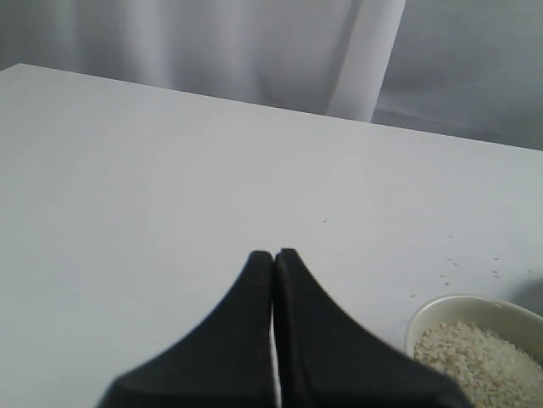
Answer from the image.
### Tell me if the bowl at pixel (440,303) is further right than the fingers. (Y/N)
Y

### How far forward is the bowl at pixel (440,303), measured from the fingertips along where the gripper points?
14.6 centimetres

